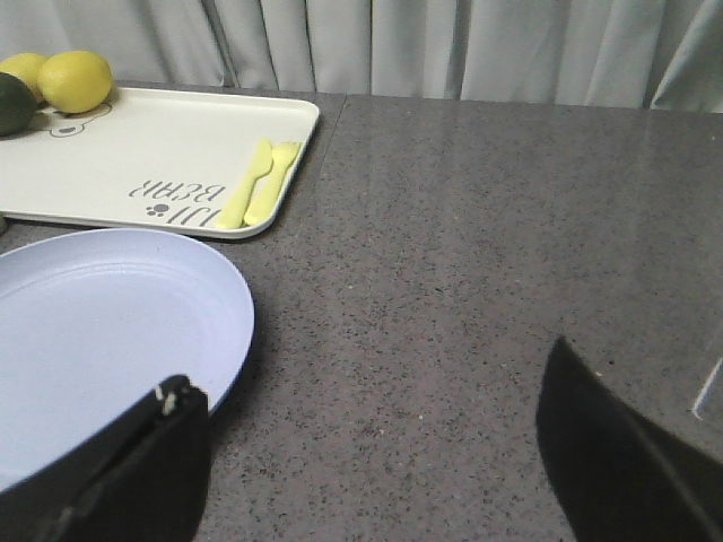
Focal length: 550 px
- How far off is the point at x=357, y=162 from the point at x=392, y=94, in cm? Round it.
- 18 cm
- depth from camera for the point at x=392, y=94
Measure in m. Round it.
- 0.70 m
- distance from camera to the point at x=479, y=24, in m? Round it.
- 0.63 m
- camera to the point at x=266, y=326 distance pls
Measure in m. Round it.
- 0.39 m
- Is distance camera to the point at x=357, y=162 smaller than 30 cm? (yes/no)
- No
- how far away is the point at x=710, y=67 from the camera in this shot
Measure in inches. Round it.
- 25 in
